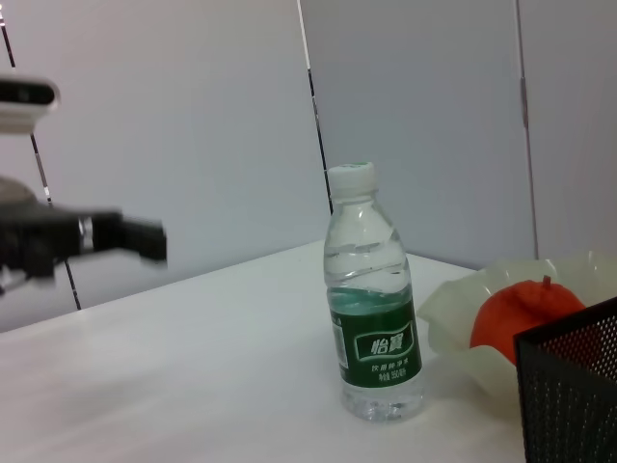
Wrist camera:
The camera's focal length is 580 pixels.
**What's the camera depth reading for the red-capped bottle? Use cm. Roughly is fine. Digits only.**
Not in view

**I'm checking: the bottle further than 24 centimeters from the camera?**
Yep

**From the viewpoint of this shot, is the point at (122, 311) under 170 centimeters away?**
Yep

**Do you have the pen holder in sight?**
Yep

